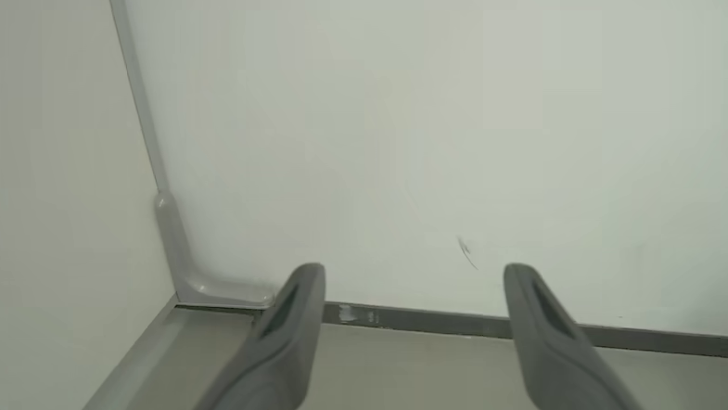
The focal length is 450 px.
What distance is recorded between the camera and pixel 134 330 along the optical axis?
2.277ft

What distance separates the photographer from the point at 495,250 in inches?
28.01

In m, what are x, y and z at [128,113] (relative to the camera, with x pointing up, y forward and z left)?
(0.128, 0.693, 0.333)

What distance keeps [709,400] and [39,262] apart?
965mm

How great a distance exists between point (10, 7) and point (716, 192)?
90.6cm

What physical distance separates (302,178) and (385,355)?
325 mm

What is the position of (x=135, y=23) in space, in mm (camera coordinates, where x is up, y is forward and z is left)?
(252, 684, 316)

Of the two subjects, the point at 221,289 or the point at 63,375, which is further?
the point at 221,289

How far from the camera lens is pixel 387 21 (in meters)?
0.609

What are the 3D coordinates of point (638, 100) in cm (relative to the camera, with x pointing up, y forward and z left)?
(14.3, 57.2, -37.0)

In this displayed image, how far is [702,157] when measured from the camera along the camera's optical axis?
58.0cm

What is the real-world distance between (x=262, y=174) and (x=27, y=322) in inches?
13.87

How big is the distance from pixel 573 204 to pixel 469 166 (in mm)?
170

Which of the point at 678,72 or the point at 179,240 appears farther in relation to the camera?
the point at 179,240

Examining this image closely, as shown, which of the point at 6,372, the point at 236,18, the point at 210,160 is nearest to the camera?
the point at 6,372

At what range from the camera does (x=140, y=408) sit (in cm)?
66.5

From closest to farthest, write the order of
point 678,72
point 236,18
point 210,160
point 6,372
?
point 6,372
point 678,72
point 236,18
point 210,160

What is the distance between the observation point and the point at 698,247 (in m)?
0.634

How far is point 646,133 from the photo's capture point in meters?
0.585

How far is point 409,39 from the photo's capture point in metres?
0.611

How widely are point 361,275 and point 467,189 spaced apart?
0.807ft

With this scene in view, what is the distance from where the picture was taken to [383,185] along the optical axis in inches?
27.72
